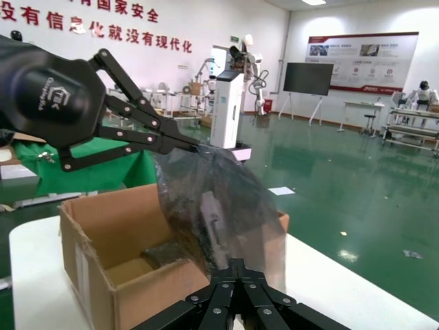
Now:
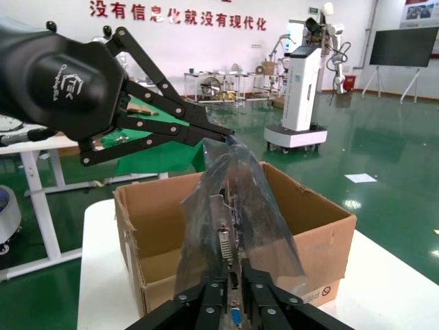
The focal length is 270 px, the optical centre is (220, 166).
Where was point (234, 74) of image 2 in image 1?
[161, 92]
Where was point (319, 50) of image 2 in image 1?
[242, 75]
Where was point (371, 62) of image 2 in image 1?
[284, 89]
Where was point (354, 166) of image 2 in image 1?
[275, 180]
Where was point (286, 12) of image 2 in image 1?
[210, 38]
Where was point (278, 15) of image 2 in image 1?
[202, 40]
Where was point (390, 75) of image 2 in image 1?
[300, 100]
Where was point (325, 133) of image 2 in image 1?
[249, 150]
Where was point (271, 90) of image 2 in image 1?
[197, 109]
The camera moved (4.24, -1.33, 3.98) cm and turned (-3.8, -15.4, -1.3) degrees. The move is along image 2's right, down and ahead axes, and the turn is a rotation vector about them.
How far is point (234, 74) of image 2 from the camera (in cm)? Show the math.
Match in image 1: (161, 92)
Lens distortion: small
With the camera's turn undone = (161, 92) rotated by (3.8, 15.4, 1.3) degrees = (236, 74)
Parallax in x = 236 − 234 = 2 px, too small to triangulate
Depth by eye ≈ 544.5 cm
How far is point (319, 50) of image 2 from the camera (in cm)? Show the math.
Match in image 1: (242, 75)
Lens distortion: small
With the camera's turn undone = (242, 75) rotated by (3.8, 15.4, 1.3) degrees = (323, 49)
Parallax in x = 323 − 319 = 4 px, too small to triangulate
Depth by eye ≈ 282.4 cm
